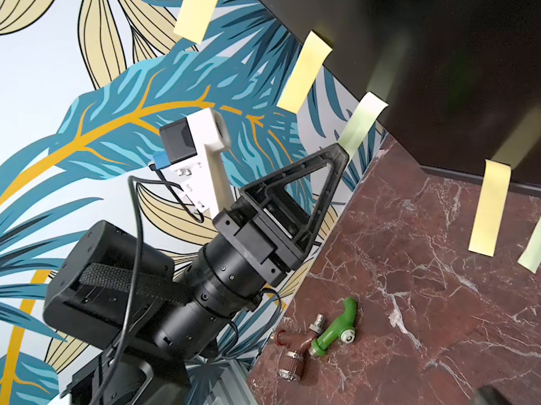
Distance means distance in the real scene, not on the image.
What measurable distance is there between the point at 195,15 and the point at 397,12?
0.463 ft

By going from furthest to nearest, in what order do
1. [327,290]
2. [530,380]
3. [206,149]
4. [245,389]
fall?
[245,389], [327,290], [530,380], [206,149]

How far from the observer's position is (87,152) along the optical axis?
54.8 centimetres

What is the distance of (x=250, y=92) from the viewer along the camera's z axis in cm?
62.4

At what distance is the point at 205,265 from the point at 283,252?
7.1 centimetres

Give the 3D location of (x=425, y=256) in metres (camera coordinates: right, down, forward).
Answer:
(0.239, 0.077, 0.503)

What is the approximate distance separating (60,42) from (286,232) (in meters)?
0.431

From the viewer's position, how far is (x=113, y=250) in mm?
264

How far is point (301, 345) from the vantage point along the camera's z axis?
1.935 ft

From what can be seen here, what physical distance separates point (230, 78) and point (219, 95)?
3.3cm

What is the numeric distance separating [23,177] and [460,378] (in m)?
0.615

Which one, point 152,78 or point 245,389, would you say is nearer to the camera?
point 152,78

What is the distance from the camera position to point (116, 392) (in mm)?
276

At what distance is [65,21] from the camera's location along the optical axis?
1.645ft

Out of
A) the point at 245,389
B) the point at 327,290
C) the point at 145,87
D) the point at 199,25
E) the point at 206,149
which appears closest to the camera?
the point at 199,25

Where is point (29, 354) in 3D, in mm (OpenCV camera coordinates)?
(-354, 214, 588)

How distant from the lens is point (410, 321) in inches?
18.73

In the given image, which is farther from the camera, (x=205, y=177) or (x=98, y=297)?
(x=205, y=177)

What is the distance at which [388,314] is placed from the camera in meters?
0.509

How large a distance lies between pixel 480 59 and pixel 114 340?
29.6 cm

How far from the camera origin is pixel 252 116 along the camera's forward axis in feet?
2.084

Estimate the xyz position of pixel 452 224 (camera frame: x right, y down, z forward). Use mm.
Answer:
(277, 31, 493)

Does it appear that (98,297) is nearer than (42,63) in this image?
Yes
